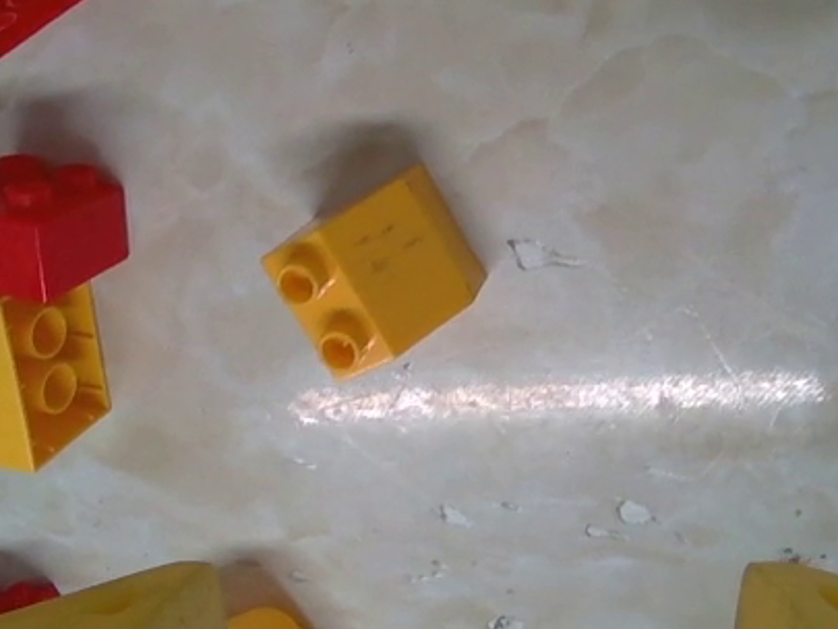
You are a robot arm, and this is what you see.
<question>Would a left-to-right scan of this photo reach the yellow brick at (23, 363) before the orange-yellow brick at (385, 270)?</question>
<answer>Yes.</answer>
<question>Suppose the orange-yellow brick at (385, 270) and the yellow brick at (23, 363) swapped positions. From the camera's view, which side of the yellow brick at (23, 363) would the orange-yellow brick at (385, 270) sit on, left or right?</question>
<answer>Left.</answer>
